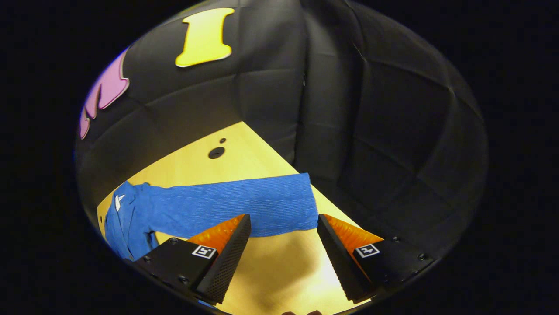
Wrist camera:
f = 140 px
In this image, the depth of the point at (250, 262) is roughly 5.3 inches.
The depth of the point at (325, 103) is 19.6 inches.
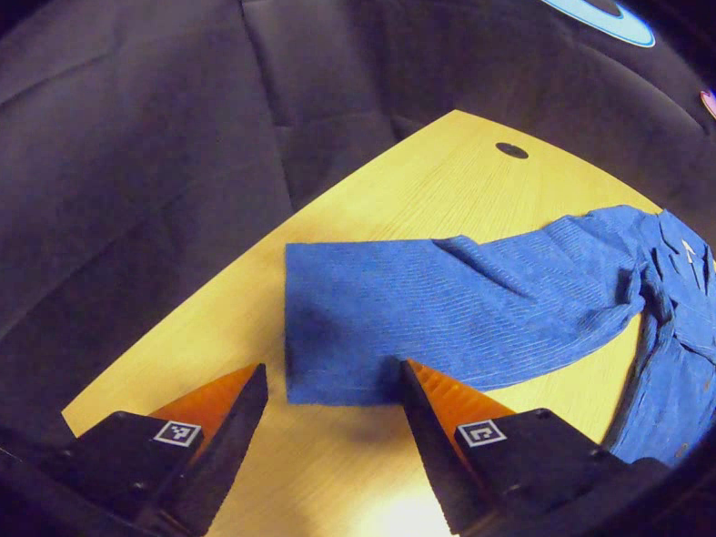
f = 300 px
In this image, the depth of the point at (489, 462) is roughly 2.2 inches.
The depth of the point at (450, 65) is 13.3 inches.
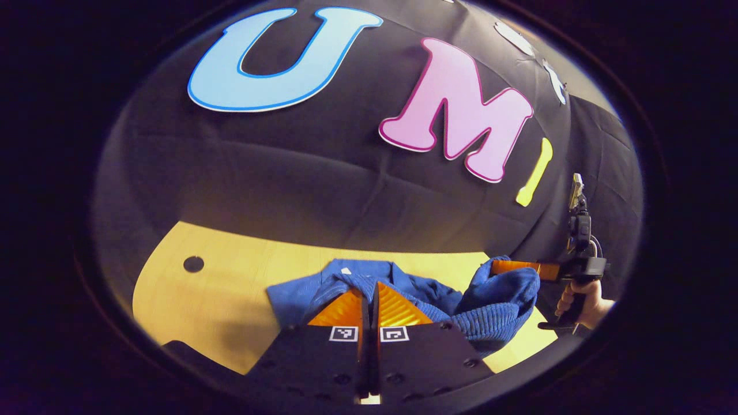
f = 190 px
In this image, the depth of the point at (385, 336) is roughly 2.5 inches.
The depth of the point at (405, 304) is 3.9 inches.
